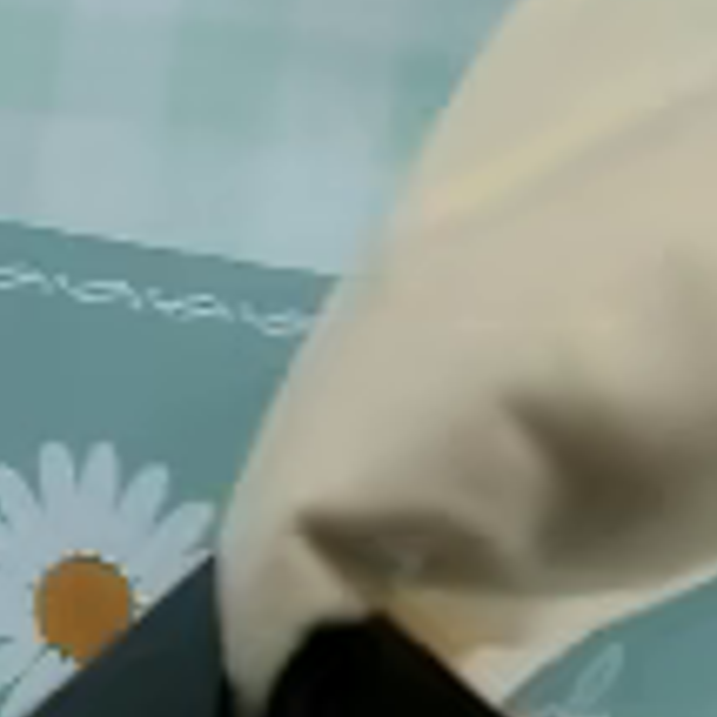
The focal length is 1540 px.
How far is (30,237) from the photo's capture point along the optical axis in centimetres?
54.0

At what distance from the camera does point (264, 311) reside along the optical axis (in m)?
0.53

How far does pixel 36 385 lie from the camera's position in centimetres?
54.1

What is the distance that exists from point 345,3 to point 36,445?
0.19 m

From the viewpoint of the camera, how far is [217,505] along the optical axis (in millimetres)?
537

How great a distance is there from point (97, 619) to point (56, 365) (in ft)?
0.30

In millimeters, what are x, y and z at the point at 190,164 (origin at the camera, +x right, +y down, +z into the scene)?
(-58, -67, 528)

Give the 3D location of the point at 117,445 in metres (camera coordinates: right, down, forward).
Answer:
(-0.085, 0.031, 0.539)

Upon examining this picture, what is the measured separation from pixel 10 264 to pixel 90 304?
3.4 centimetres

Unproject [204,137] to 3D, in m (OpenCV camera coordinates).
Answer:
(-0.053, -0.077, 0.526)

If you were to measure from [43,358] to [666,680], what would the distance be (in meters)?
0.24

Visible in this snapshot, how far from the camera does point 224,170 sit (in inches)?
20.75

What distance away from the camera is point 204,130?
52.6cm

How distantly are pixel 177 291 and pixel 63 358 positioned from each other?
48mm

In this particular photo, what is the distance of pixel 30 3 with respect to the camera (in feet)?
1.75

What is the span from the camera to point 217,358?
53.4 centimetres

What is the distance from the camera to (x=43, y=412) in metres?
0.54

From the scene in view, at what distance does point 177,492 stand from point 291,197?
0.366ft
